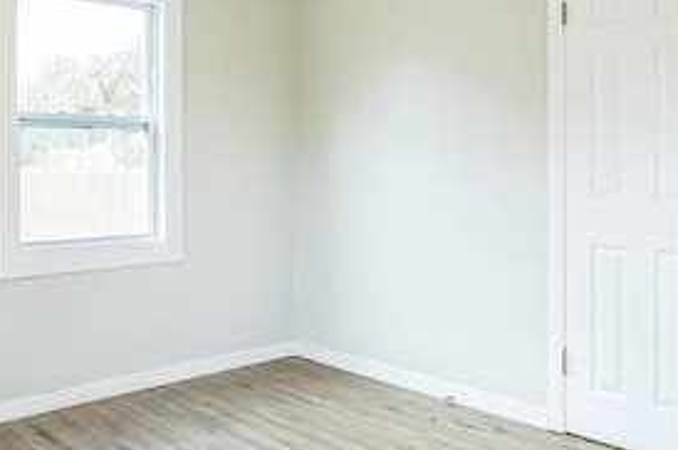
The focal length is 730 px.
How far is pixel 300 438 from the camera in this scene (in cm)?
345

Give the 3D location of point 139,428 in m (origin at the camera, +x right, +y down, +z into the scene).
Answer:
(-0.97, 0.97, 3.50)

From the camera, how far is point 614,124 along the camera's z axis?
3344 mm

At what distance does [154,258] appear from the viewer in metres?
4.12

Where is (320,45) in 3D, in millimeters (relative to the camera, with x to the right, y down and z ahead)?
(-131, -1163, 4624)

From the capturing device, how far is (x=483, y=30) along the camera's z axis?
3.76 m

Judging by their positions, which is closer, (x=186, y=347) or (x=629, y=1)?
(x=629, y=1)

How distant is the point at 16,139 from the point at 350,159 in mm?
1962

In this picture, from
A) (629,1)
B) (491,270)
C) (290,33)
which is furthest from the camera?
(290,33)

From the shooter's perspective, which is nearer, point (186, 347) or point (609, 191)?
point (609, 191)

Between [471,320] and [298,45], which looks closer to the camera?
[471,320]

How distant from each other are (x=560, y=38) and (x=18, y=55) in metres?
2.65

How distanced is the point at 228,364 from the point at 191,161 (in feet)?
4.19

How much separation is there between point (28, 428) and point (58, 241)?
0.94 meters

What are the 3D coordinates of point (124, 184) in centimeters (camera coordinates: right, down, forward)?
(-123, -24, 405)

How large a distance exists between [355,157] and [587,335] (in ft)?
5.53

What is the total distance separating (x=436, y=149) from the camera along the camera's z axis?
4.03 meters

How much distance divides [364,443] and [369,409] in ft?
1.58

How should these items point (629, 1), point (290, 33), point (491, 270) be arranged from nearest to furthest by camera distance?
point (629, 1)
point (491, 270)
point (290, 33)

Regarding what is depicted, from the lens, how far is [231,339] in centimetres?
457

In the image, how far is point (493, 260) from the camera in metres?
3.84

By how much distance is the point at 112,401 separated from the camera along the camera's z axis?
3878mm

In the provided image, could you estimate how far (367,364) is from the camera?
4.48 m
